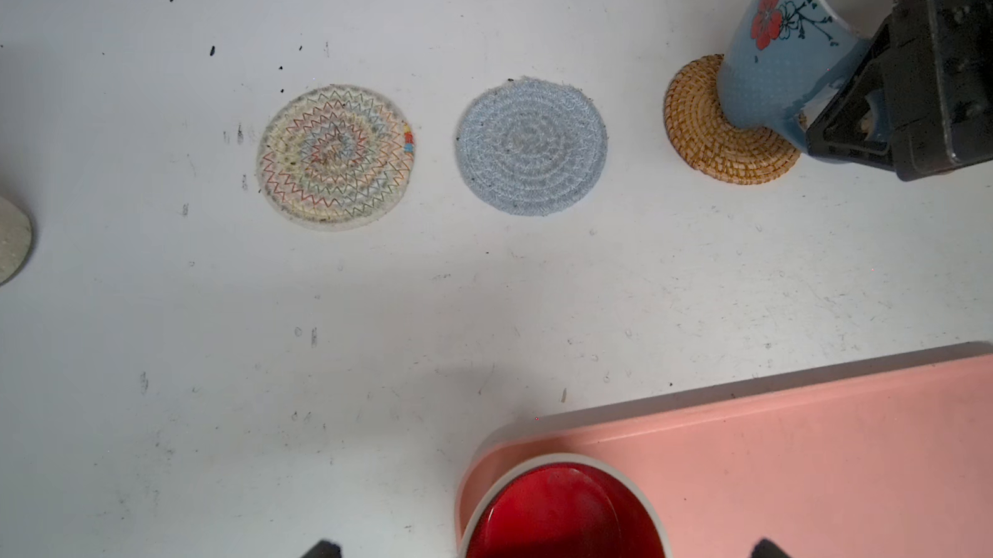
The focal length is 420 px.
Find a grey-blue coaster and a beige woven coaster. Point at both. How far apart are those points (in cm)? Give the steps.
Grey-blue coaster: pixel (533, 131), depth ≈ 30.2 cm
Beige woven coaster: pixel (746, 157), depth ≈ 30.6 cm
Offset across the image ≈ 15.5 cm
Depth offset = 30.6 − 30.2 = 0.4 cm
Distance = √(offset across the image² + depth offset²) = √(15.5² + 0.4²) = 15.5 cm
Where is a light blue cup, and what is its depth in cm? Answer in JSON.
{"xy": [779, 37], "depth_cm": 23.4}
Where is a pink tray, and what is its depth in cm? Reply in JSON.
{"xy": [921, 480], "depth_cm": 25.5}
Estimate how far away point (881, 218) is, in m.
0.305
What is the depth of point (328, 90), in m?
0.302
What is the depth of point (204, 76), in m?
0.308
